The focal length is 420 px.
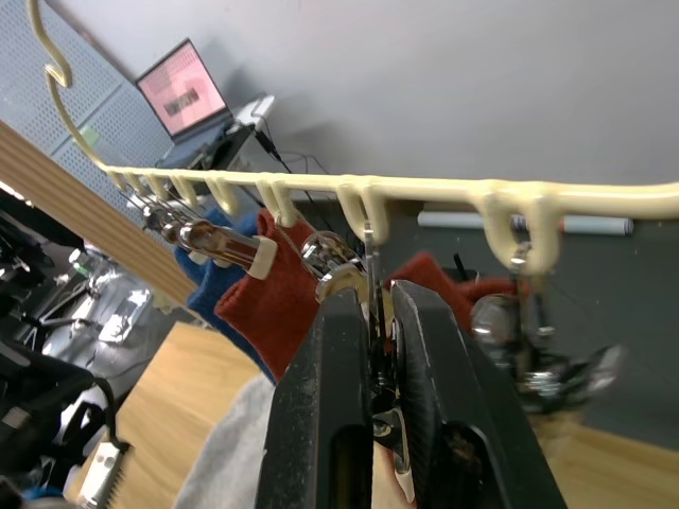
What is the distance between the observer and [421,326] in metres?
0.07

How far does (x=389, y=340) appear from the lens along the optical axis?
9.2 centimetres

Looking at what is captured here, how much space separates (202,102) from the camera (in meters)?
1.28

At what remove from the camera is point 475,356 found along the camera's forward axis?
0.07 m

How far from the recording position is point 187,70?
1.19 meters

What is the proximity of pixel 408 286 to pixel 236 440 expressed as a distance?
0.46m

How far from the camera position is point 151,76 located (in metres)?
1.28

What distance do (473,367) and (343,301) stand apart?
0.03 meters

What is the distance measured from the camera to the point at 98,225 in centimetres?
40.1

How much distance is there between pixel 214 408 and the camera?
1.756 ft

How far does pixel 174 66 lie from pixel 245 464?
3.752 ft

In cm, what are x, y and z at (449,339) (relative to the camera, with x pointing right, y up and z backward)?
(1.9, -1.5, -7.2)

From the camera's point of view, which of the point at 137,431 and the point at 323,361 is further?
the point at 137,431

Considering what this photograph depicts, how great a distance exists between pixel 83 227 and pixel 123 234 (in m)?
0.04

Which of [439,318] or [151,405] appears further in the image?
[151,405]

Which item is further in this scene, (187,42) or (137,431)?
(187,42)

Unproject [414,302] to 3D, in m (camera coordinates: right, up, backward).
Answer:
(0.015, -0.010, -0.083)
